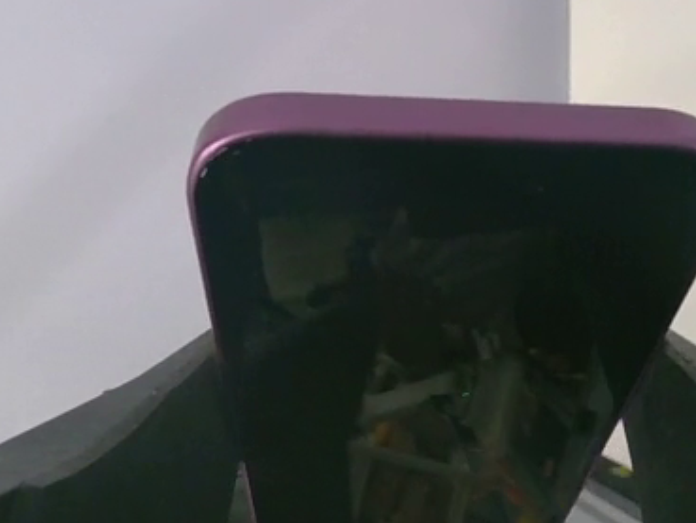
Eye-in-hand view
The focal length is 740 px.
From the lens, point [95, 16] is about 590 mm away.
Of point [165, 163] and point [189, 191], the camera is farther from point [165, 163].
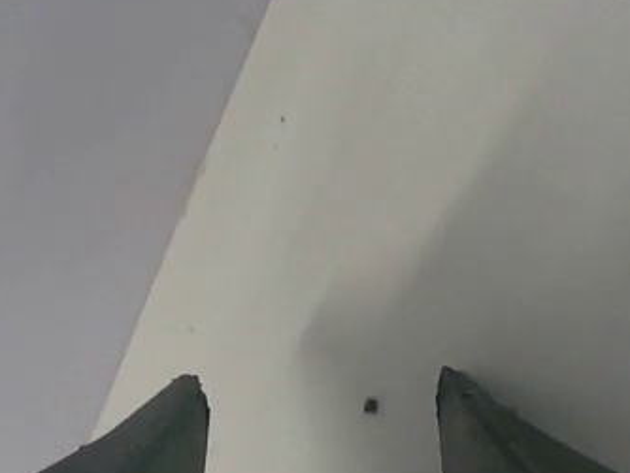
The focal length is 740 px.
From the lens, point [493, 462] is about 96 mm away.
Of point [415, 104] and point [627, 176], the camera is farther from point [415, 104].
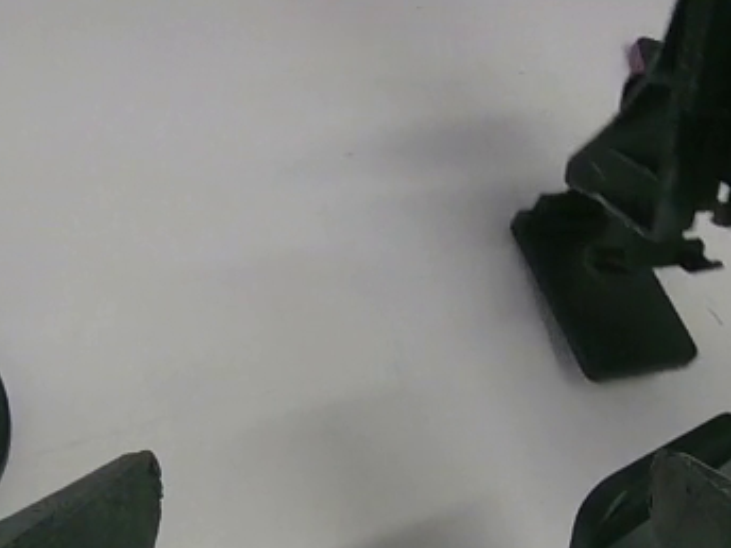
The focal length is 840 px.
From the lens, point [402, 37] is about 531 mm away.
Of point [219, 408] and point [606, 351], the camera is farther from point [606, 351].
